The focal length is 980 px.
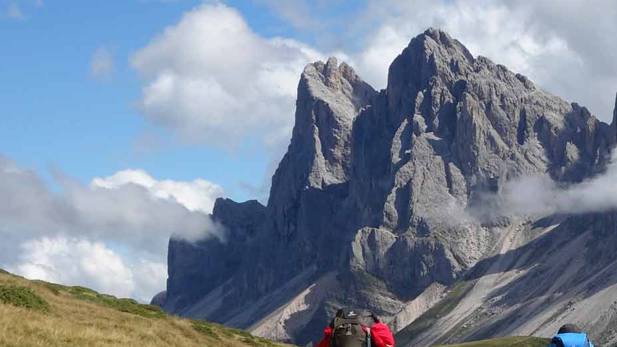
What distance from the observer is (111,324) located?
151 feet

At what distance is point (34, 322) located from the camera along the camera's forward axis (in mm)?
36397

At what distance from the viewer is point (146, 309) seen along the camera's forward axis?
64975 millimetres

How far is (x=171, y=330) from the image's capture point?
5184cm

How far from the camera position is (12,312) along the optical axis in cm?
3839
